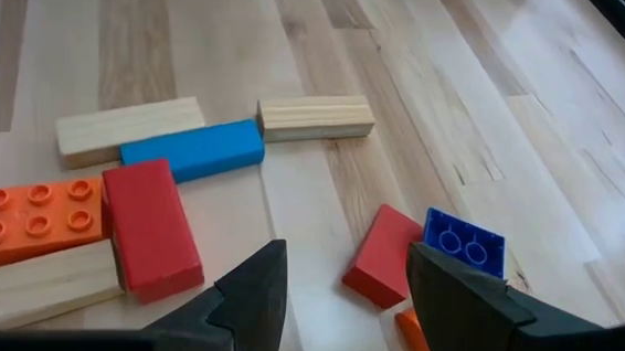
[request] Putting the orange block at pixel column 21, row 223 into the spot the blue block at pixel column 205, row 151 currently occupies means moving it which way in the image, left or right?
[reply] right
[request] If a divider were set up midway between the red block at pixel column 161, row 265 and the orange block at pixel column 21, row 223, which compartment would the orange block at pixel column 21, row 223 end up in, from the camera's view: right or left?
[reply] left
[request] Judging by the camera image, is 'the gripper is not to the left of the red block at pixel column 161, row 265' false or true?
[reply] true
